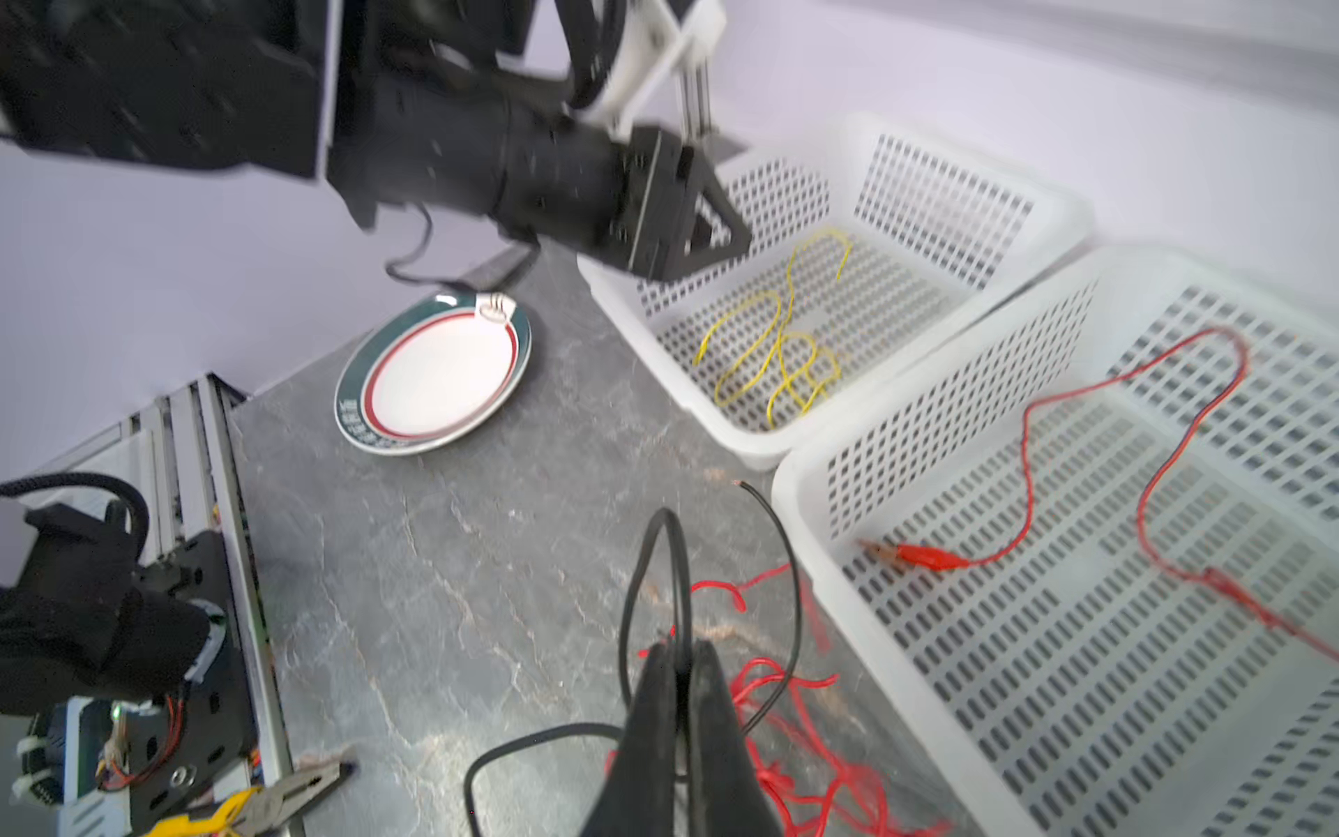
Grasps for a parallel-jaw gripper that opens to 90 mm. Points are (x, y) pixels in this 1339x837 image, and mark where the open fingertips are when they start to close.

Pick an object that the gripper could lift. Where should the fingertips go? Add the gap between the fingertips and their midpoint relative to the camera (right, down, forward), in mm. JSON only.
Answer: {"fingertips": [[603, 597], [658, 611]], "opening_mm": 41, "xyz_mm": [-32, 136, 336]}

